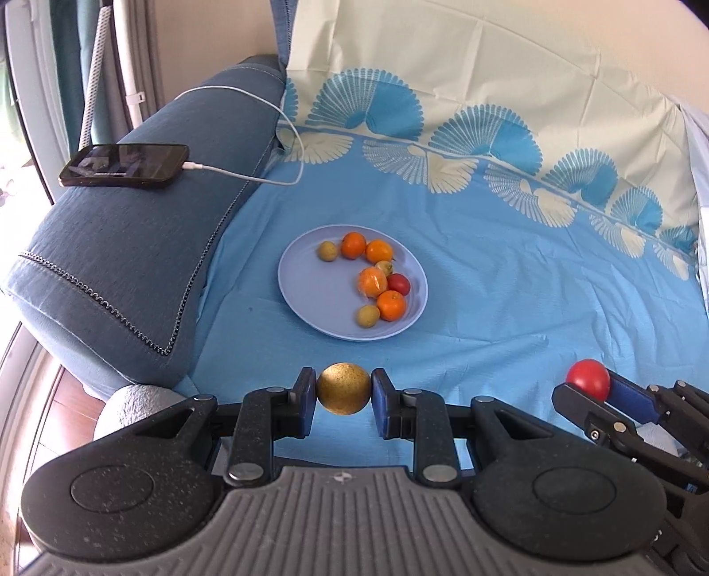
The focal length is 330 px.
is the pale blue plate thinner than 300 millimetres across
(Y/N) Y
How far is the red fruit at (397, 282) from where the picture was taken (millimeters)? Roughly 416 millimetres
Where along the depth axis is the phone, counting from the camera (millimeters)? Roughly 272 millimetres
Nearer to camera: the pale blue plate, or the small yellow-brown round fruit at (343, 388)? The small yellow-brown round fruit
